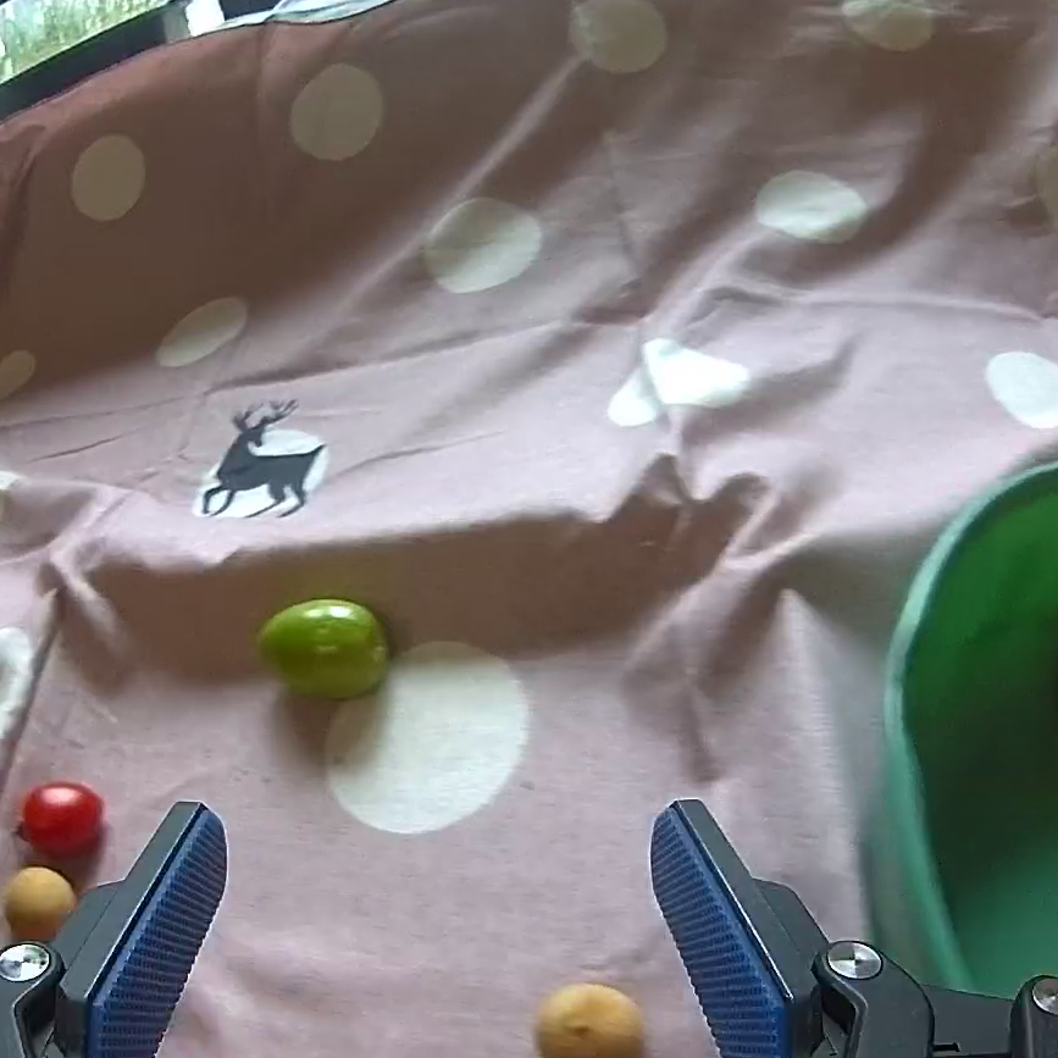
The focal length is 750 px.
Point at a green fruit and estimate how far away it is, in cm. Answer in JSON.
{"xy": [323, 644], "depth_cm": 24.6}
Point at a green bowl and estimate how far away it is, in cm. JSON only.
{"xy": [1022, 848], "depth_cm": 16.4}
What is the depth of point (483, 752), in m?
0.24
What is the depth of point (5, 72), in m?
0.87
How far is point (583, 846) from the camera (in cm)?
20.8
